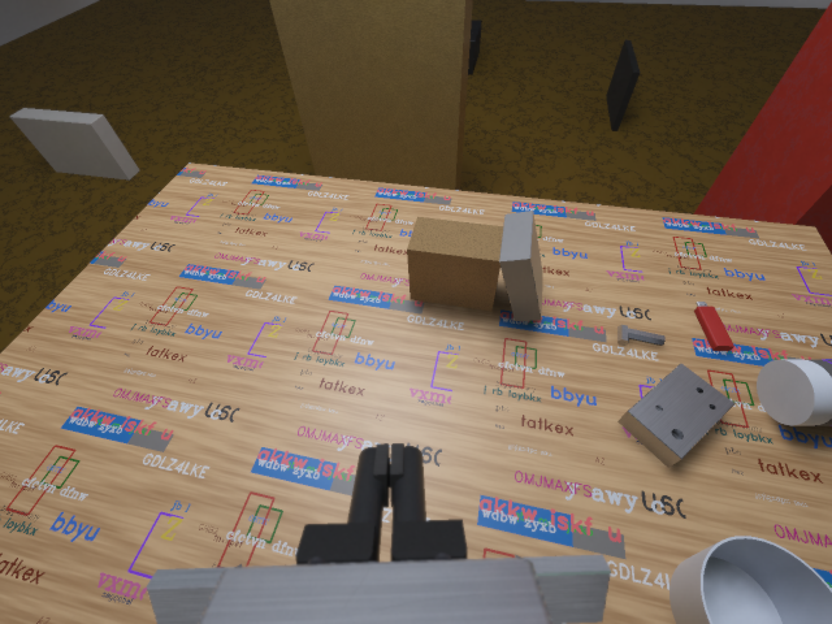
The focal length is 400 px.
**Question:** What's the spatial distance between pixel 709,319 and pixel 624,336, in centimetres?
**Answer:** 8 cm

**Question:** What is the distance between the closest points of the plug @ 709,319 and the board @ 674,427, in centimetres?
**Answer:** 5 cm

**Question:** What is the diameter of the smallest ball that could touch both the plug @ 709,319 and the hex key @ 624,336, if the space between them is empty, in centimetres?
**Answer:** 4 cm

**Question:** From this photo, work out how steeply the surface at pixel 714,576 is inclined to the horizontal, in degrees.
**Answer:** 0 degrees

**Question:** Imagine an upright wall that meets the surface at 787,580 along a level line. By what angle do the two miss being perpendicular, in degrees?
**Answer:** 84 degrees

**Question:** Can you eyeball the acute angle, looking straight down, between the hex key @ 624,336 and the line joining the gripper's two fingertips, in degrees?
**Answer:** 19 degrees

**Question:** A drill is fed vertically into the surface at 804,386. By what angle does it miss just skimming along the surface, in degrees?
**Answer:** 1 degree

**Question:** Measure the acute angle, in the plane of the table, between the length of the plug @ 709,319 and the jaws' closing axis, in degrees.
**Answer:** 85 degrees

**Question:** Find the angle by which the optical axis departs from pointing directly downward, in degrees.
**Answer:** 38 degrees

